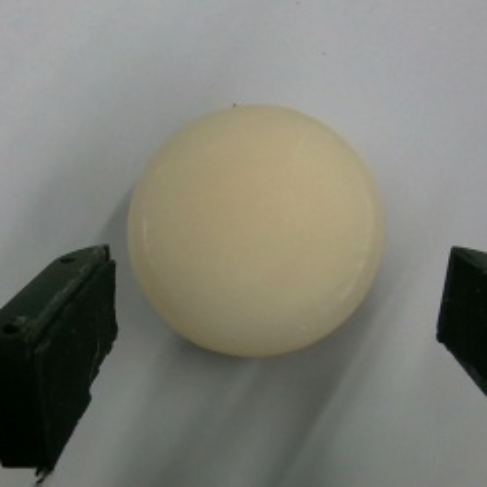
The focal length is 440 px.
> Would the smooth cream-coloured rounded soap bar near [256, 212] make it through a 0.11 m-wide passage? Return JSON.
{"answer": true}
